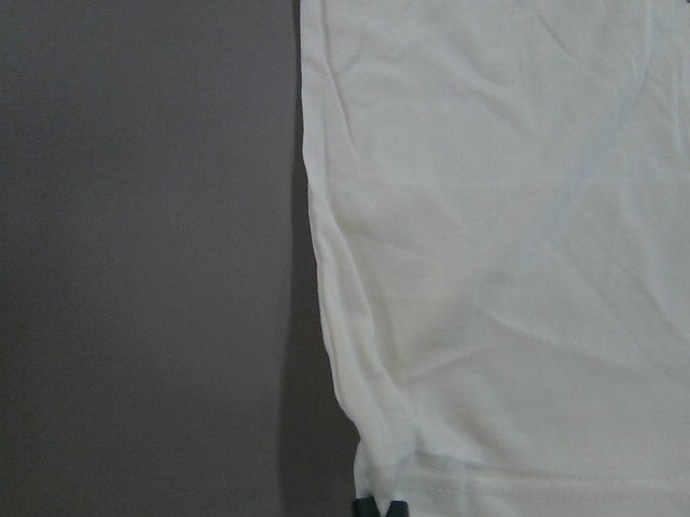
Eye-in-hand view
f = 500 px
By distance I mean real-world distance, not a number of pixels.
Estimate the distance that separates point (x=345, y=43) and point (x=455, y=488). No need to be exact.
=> about 184 millimetres
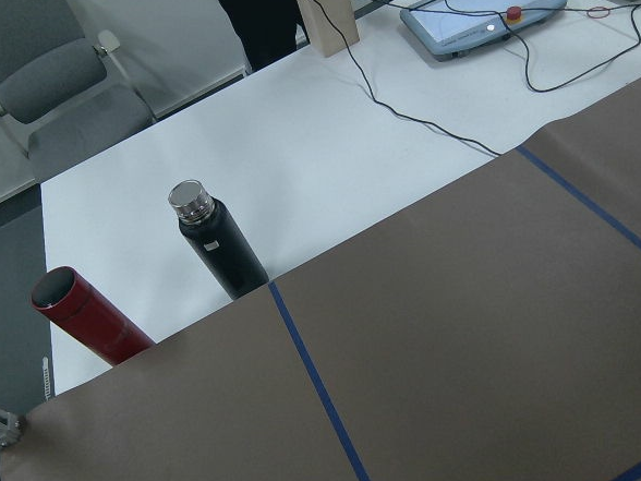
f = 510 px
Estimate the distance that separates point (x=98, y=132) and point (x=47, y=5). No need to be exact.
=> about 505 millimetres
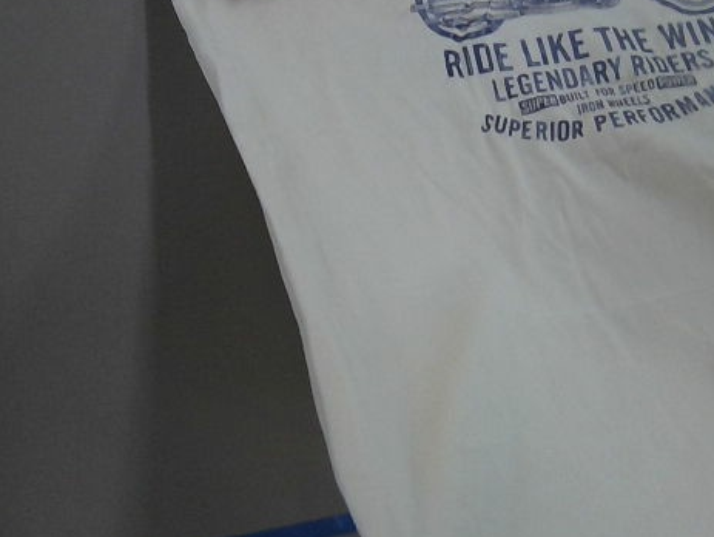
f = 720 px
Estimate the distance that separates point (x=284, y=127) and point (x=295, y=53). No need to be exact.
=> about 41 millimetres
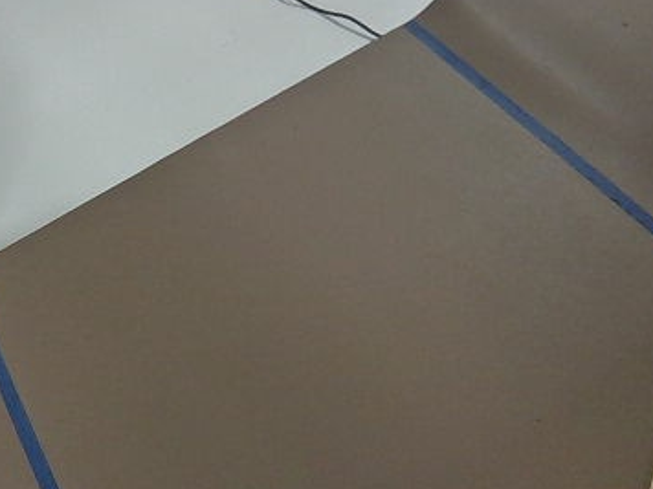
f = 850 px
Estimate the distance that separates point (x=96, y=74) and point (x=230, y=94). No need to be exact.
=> about 154 millimetres
